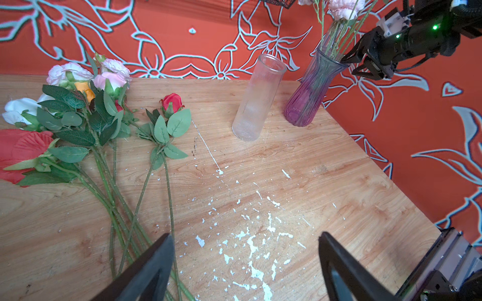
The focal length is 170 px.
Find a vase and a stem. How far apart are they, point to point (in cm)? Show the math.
Vase: pixel (303, 103), depth ≈ 54.3 cm
Stem: pixel (176, 274), depth ≈ 25.3 cm
Gap in the image plane ≈ 42.2 cm
Depth gap = 54.3 - 25.3 = 29.0 cm
Distance = sqrt(gap in the image plane^2 + depth gap^2) = sqrt(42.2^2 + 29.0^2) = 51.2 cm
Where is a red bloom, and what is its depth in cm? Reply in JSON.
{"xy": [173, 98], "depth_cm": 43.3}
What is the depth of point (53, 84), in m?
0.345
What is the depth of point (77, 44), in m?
0.428
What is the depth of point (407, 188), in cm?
59.2
